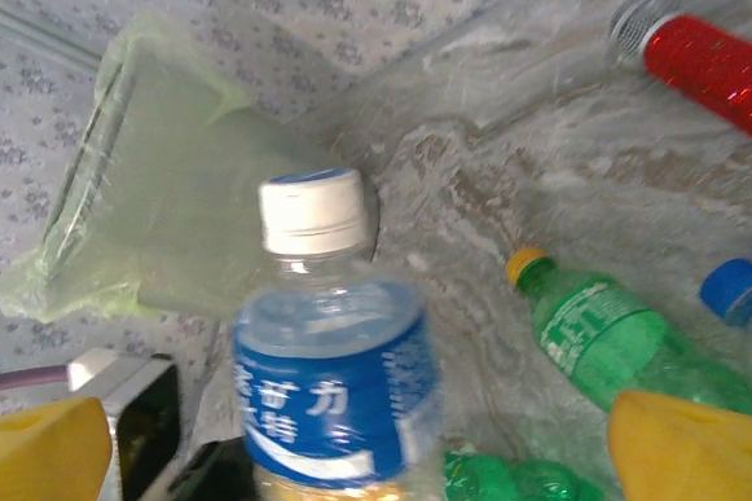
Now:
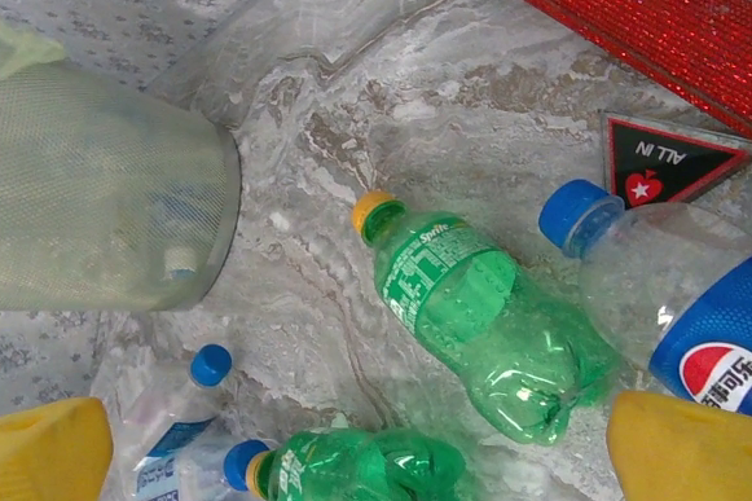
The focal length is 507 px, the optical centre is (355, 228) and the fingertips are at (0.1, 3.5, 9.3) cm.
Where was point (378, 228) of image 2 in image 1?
[534, 280]
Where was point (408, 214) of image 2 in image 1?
[560, 270]
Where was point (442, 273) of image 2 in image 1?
[605, 325]
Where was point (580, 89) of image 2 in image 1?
[737, 178]
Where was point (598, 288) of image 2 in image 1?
out of view
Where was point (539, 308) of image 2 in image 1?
[698, 367]
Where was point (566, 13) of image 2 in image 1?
[733, 113]
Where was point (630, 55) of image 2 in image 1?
out of view
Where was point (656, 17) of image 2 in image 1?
out of view
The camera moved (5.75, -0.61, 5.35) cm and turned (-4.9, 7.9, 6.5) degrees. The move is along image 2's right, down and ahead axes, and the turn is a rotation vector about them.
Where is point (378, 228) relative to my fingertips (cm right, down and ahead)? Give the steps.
In image 1: (534, 280)
Lens distortion: small
With the camera's turn undone = (534, 280) rotated by (4.9, -7.9, -6.5) degrees = (460, 219)
Disparity in x = 460 − 378 = 82 px
Pixels from centre = 460 − 355 = 105 px
Depth = (focal length × move right − pixels from centre × move ahead) ÷ disparity = (507 × 5.75 − 105 × 5.35) ÷ 82 = (2915.25 − 561.75) ÷ 82 = 2353.5 ÷ 82 = 28.7 cm
Right of the camera = (x − centre x) × depth ÷ focal length = (378 − 355) × 28.7 ÷ 507 = 1.3 cm
Down from the camera = (y − centre y) × depth ÷ focal length = (228 − 228) × 28.7 ÷ 507 = 0.0 cm
Offset = (right, down, depth) − fingertips = (1.3, 0.0, 28.7) − (0.1, 3.5, 9.3) = (1.2, -3.5, 19.4) cm
If I closed now, would that point be between the fingertips? no
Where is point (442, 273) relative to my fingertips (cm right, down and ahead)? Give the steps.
In image 1: (605, 325)
Lens distortion: small
With the camera's turn undone = (605, 325) rotated by (4.9, -7.9, -6.5) degrees = (527, 253)
Disparity in x = 527 − 442 = 85 px
Pixels from centre = 527 − 355 = 172 px
Depth = (focal length × move right − pixels from centre × move ahead) ÷ disparity = (507 × 5.75 − 172 × 5.35) ÷ 85 = (2915.25 − 920.2) ÷ 85 = 1995.05 ÷ 85 = 23.5 cm
Right of the camera = (x − centre x) × depth ÷ focal length = (442 − 355) × 23.5 ÷ 507 = 4.0 cm
Down from the camera = (y − centre y) × depth ÷ focal length = (273 − 228) × 23.5 ÷ 507 = 2.1 cm
Offset = (right, down, depth) − fingertips = (4.0, 2.1, 23.5) − (0.1, 3.5, 9.3) = (3.9, -1.4, 14.2) cm
If I closed now, would that point be between the fingertips? no
